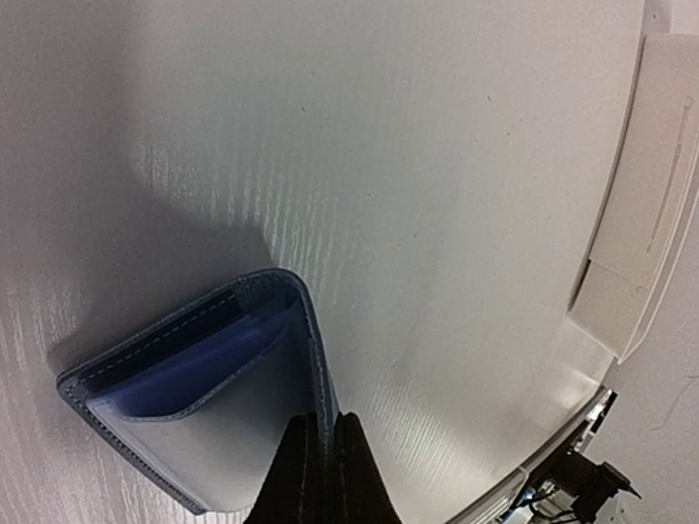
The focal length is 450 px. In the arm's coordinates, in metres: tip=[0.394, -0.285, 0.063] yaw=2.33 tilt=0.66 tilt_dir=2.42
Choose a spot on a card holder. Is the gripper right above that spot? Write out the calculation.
Card holder: pixel (194, 399)
Spot straight below the gripper: (258, 371)
Error right in the image: about -0.018 m
Error up in the image: about -0.007 m
Image right, in the arm's axes = (cos(yaw), sin(yaw)) = (cos(2.33), sin(2.33)) = (-0.688, 0.725)
Image up, in the arm's axes = (-sin(yaw), cos(yaw)) = (-0.725, -0.688)
Move = error right * image right + error up * image up = -0.018 * (-0.688, 0.725) + (-0.007) * (-0.725, -0.688) = (0.017, -0.008) m
New position = tip + move = (0.394, -0.285) + (0.017, -0.008) = (0.411, -0.293) m
Length of the move = sqrt(0.017^2 + (-0.008)^2) = 0.019 m
Lined up (within 0.02 m)? 0.019 < 0.02, so yes
